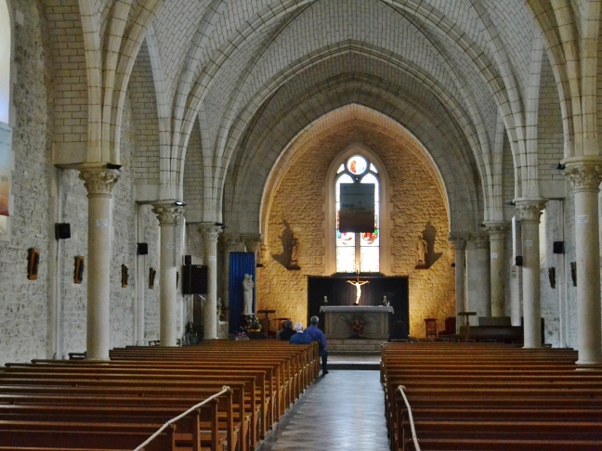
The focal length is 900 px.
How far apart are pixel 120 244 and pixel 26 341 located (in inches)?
232

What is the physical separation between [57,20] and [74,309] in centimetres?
581

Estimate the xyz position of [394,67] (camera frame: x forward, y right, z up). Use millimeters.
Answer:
(30518, 3165, 5371)

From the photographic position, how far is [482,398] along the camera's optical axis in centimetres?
831

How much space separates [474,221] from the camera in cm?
3190

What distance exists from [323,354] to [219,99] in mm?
8194

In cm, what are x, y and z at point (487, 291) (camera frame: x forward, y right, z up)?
(3039, 628, -224)

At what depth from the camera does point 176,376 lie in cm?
1089

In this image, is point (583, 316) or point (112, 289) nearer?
point (583, 316)

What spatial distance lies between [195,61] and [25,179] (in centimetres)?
673

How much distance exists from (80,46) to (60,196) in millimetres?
3044

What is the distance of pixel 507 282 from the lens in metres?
29.0

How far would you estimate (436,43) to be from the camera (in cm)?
2623

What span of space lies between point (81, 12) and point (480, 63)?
10742 millimetres

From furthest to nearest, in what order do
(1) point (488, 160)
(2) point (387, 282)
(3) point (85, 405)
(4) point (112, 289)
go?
(2) point (387, 282)
(1) point (488, 160)
(4) point (112, 289)
(3) point (85, 405)

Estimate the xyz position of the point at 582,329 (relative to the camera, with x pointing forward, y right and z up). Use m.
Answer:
(15.40, 4.81, -1.78)

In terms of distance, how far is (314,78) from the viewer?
31.8 meters

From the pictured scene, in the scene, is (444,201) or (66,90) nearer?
(66,90)

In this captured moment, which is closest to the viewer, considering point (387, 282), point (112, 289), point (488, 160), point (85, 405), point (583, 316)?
point (85, 405)

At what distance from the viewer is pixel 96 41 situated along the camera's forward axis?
15996 mm

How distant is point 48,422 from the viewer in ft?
21.3

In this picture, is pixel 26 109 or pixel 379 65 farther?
pixel 379 65

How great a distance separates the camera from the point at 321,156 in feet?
127
